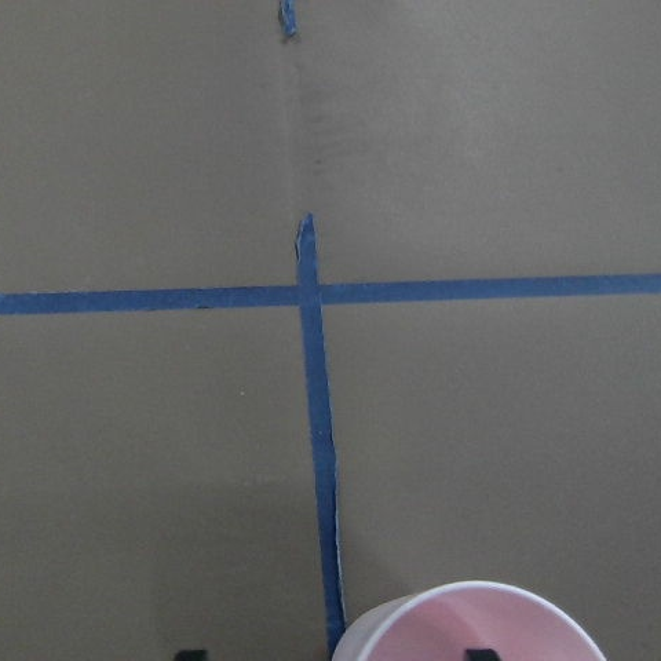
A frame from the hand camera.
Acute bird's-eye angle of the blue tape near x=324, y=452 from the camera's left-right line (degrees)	85
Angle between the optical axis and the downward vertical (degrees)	21
